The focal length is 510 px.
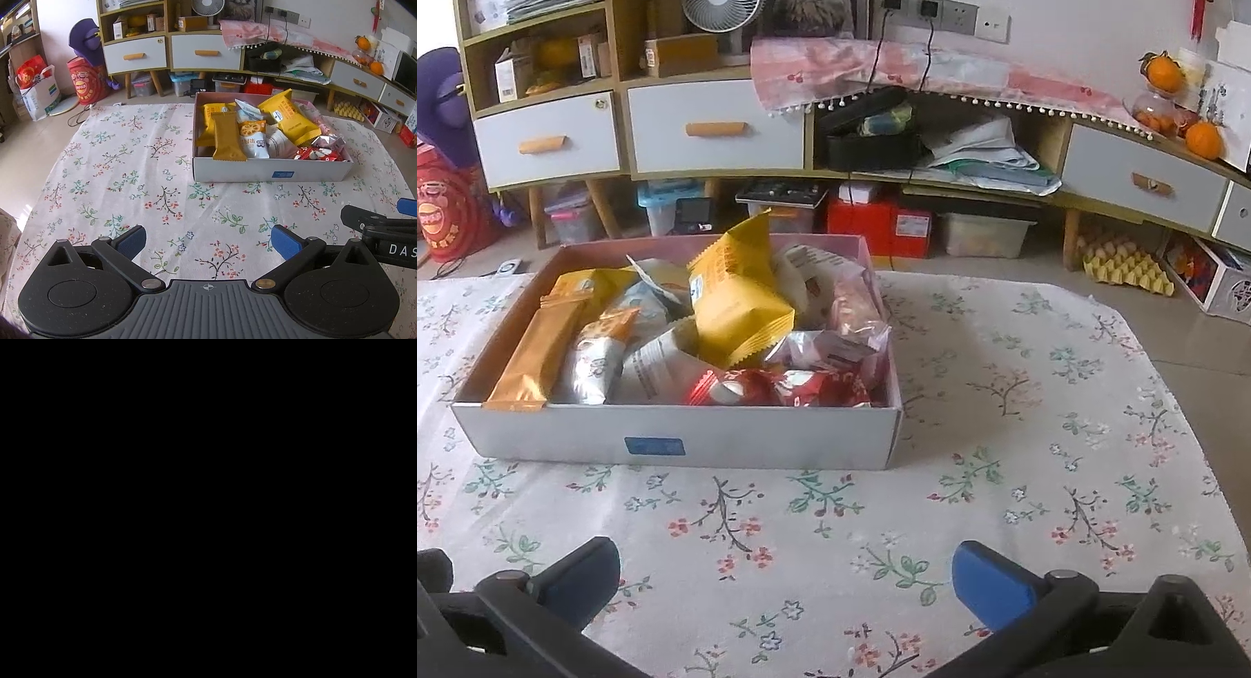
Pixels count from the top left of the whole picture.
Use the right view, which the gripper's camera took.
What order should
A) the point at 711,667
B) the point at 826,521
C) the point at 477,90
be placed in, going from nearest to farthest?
the point at 711,667 → the point at 826,521 → the point at 477,90

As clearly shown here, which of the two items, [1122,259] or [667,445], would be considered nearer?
[667,445]

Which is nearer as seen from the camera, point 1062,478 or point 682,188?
point 1062,478

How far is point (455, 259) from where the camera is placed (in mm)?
1133

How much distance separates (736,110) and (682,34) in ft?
0.84

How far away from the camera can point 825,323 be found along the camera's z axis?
0.34 metres

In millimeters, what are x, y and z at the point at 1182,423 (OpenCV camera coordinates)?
(267, 51, 323)

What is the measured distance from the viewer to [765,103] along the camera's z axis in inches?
36.86

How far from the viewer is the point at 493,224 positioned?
1.18m

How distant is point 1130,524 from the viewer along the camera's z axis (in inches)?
9.82

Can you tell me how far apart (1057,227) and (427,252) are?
1789 mm

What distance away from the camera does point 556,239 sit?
116.9 cm

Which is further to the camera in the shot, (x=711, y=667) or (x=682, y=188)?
(x=682, y=188)

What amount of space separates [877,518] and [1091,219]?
48.37 inches

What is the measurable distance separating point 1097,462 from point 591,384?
30.1 centimetres

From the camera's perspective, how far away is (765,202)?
1084 mm

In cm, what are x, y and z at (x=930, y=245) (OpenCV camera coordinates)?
(22.4, -22.1, 117.2)

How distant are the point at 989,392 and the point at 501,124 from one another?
114.6 centimetres

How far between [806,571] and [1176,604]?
7.14 inches

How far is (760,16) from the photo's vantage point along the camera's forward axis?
1.02 meters

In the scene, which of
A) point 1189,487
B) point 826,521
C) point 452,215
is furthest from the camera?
point 452,215

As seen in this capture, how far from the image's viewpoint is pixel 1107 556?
234 millimetres

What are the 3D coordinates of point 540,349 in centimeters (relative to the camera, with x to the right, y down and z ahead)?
(-16.7, 0.1, 26.0)
